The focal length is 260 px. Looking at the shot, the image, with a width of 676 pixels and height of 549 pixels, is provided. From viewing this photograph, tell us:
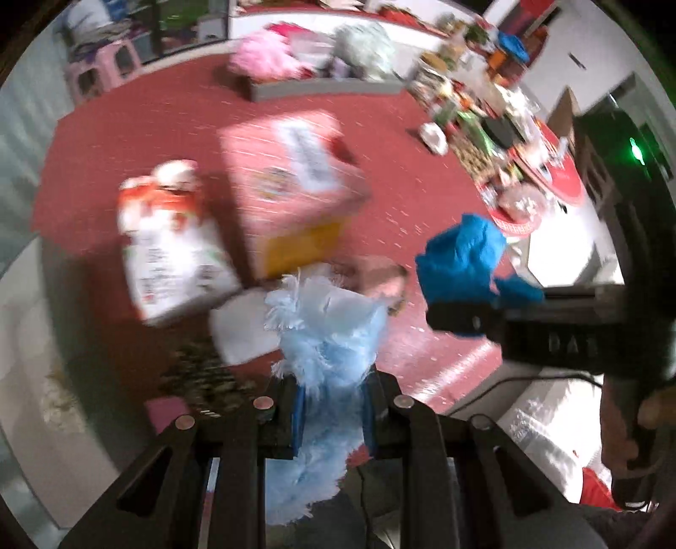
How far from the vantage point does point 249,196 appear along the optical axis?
0.132 metres

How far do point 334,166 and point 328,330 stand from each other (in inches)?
4.14

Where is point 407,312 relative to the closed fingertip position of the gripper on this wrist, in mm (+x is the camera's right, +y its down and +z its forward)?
(94, -6, 173)

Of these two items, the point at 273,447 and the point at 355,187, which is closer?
the point at 273,447

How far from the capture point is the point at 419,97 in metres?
0.602

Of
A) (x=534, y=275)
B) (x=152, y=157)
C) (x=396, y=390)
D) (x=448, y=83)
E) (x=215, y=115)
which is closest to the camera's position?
(x=396, y=390)

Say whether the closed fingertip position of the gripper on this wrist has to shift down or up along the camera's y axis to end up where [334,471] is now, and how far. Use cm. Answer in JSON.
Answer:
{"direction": "down", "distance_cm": 4.7}

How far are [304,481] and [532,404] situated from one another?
3.332ft

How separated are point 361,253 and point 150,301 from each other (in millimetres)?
233

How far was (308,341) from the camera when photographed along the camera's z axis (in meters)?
0.094

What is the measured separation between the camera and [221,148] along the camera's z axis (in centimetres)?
29.5

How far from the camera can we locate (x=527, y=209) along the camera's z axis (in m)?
0.589

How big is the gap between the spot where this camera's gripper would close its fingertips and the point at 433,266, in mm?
94

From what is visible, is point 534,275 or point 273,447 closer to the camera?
point 273,447

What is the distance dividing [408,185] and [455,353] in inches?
9.75

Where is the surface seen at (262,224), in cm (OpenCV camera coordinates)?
(-3.6, -3.4, 13.0)

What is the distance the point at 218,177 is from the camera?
0.285m

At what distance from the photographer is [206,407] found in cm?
21.0

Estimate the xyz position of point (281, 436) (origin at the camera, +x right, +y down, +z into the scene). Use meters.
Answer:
(-0.015, 0.044, 0.068)

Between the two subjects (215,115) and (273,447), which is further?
(215,115)

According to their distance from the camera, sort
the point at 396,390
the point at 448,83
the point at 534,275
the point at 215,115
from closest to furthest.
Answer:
the point at 396,390, the point at 215,115, the point at 448,83, the point at 534,275

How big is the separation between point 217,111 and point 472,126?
675 millimetres

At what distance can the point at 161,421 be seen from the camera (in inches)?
7.67

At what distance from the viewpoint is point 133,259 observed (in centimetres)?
18.4

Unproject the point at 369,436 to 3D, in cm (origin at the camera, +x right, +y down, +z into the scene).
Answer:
(1.3, 4.7, 7.3)

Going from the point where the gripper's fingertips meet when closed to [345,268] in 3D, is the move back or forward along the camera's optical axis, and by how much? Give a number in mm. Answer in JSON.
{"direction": "forward", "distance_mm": 124}
